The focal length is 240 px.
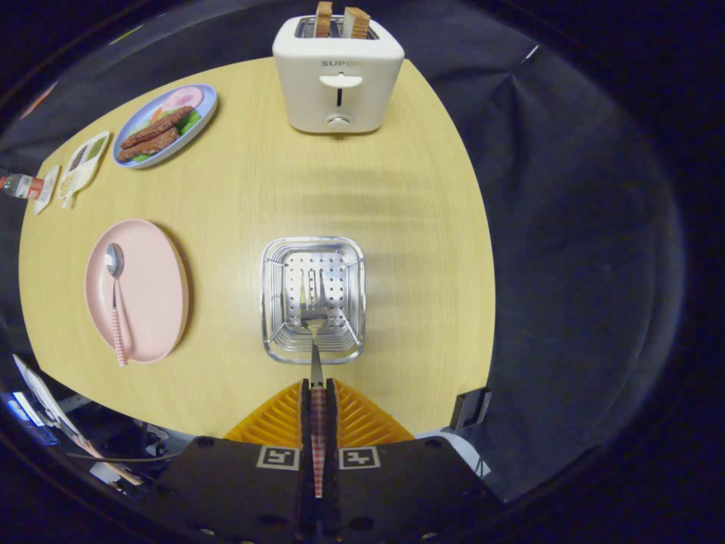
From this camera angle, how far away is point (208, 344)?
9.64 inches

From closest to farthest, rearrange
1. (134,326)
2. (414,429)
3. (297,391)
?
(297,391), (134,326), (414,429)

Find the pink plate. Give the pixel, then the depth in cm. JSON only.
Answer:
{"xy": [155, 286], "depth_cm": 22.7}

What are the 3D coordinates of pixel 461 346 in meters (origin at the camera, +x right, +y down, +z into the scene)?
(0.138, 0.113, 0.297)

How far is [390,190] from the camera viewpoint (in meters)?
0.29

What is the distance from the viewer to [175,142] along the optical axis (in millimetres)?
206

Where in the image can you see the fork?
(314, 323)

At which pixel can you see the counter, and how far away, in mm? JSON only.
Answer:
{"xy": [411, 249], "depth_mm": 293}

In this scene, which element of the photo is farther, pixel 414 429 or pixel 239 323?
pixel 414 429

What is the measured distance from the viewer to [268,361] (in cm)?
25.8

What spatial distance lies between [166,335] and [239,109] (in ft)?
1.29

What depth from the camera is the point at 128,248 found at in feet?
0.71

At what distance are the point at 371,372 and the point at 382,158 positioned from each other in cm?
31.2

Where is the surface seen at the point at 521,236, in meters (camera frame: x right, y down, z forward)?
(0.494, -0.126, 0.622)

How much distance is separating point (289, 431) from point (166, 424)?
387 millimetres

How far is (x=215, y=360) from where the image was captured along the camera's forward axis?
0.804ft

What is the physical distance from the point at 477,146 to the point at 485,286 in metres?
0.64

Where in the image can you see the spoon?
(115, 298)

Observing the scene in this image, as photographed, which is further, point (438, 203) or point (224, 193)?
point (438, 203)

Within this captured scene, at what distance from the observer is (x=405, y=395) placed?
0.913 feet

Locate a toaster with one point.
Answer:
(337,75)

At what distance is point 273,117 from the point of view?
26.7cm

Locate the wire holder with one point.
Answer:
(273,303)
